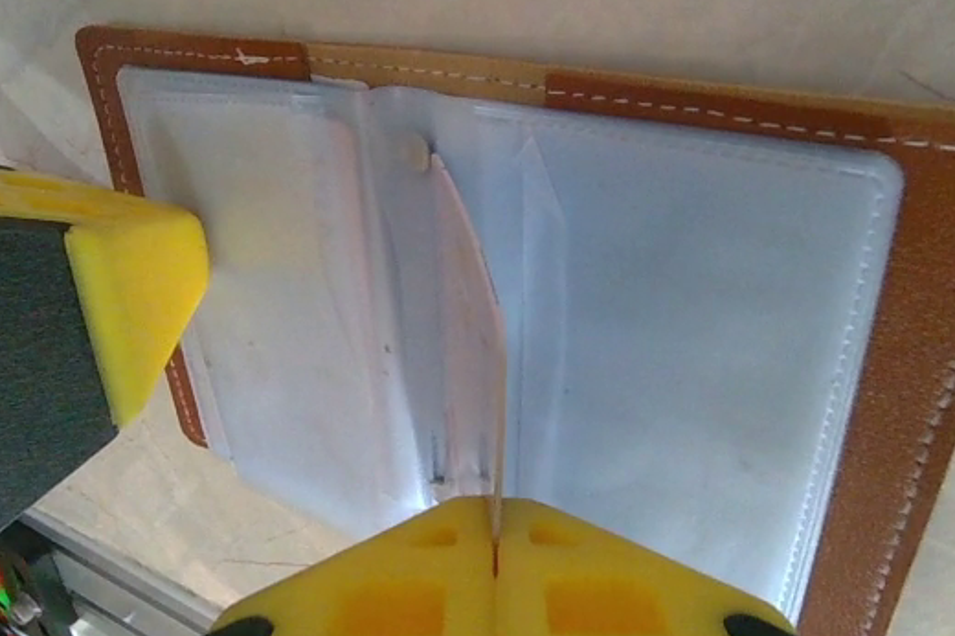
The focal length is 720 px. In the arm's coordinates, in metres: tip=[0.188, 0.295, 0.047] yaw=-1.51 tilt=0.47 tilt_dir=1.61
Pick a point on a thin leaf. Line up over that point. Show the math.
Thin leaf: pixel (478, 355)
Going straight down, the gripper lands at: (576, 412)
Gap right in the image ≈ -0.017 m
Gap up in the image ≈ 0.007 m
Image right, in the arm's axes = (cos(yaw), sin(yaw)) = (cos(-1.51), sin(-1.51)) = (0.061, -0.998)
Image up, in the arm's axes = (-sin(yaw), cos(yaw)) = (0.998, 0.061)
Move = gap right × image right + gap up × image up = -0.017 × (0.061, -0.998) + 0.007 × (0.998, 0.061) = (0.006, 0.017) m
Goal = tip + move = (0.188, 0.295) + (0.006, 0.017) = (0.194, 0.312) m
Length of the move = √(0.006² + 0.017²) = 0.018 m
Already lined up (within 0.02 m)? 0.018 < 0.02, so yes
